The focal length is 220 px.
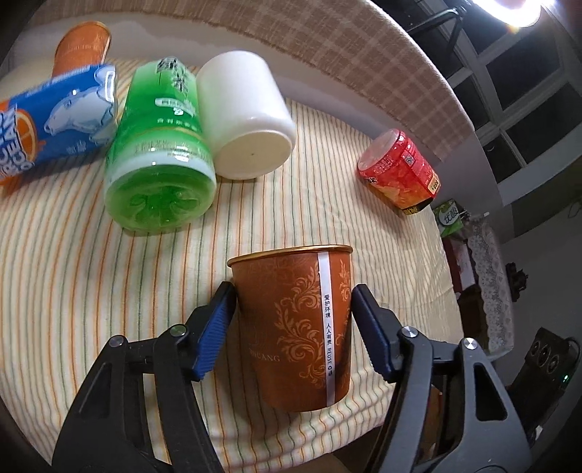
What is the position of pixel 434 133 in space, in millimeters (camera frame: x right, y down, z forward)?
(298, -199, 364)

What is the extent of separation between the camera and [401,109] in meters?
0.317

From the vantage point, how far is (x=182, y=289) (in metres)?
0.121

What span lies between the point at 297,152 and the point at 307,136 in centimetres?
4.2

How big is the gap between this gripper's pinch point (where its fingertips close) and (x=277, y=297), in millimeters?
38

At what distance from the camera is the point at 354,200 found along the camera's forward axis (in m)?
0.256

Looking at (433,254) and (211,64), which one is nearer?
(211,64)

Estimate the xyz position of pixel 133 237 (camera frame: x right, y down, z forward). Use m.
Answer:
(-0.099, 0.005, 0.115)

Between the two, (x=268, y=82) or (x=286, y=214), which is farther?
(x=286, y=214)

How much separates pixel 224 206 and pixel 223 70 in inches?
4.25

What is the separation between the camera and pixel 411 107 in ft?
1.018

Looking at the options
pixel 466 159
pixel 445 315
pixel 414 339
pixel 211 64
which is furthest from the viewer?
pixel 466 159

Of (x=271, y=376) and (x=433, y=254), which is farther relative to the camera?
(x=433, y=254)

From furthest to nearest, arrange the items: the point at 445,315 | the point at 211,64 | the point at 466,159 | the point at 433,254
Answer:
the point at 466,159, the point at 433,254, the point at 445,315, the point at 211,64

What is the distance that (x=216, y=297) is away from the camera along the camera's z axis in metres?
0.102

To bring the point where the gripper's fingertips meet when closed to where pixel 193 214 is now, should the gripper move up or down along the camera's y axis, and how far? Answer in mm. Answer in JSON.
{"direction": "up", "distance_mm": 44}

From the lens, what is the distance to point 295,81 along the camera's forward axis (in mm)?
271

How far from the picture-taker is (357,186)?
273 millimetres

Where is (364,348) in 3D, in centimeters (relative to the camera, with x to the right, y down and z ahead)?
(6.6, 10.7, 17.5)

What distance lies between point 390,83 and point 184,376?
1.302ft

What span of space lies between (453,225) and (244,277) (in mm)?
787

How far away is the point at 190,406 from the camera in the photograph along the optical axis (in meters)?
0.044

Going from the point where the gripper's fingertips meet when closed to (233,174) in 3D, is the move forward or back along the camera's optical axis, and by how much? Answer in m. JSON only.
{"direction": "forward", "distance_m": 0.032}

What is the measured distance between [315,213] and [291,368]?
0.146 m

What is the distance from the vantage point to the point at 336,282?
0.325 ft

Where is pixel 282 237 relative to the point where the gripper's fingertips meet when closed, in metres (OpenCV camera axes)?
(-0.007, -0.029, 0.048)

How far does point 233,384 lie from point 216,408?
21 millimetres
